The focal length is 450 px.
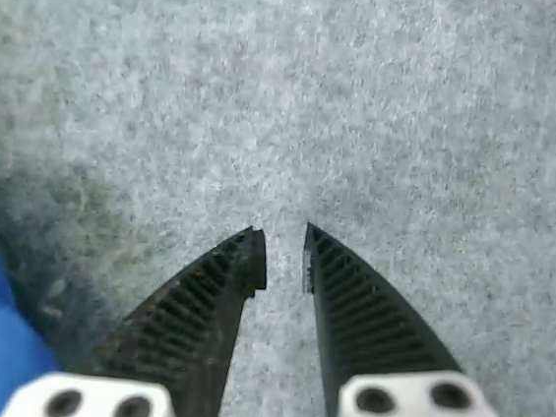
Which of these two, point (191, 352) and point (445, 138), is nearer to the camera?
point (191, 352)

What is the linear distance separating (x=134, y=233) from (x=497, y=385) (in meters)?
0.15

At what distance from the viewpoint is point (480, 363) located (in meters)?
0.18

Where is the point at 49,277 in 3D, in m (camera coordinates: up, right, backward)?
(-0.025, -0.082, -0.162)

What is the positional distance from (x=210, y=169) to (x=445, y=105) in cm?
9.3

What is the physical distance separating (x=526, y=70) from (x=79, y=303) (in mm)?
190

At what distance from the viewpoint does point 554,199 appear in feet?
0.58

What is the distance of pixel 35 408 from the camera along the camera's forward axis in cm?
7.3

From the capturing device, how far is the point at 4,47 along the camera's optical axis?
0.15 m

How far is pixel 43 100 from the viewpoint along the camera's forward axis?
157 mm

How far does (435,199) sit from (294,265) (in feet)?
0.20

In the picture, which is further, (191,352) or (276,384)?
(276,384)

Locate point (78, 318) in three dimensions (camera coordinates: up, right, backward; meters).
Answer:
(-0.040, -0.073, -0.164)

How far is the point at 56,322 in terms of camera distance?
6.44 inches

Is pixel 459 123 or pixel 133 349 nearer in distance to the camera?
pixel 133 349

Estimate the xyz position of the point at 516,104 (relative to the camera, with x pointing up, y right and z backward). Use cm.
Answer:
(4.0, 9.2, -17.3)

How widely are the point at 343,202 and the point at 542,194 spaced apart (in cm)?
7.9

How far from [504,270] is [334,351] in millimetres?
116

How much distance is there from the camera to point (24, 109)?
157 mm

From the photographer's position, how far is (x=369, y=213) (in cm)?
17.1

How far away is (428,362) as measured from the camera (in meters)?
0.09
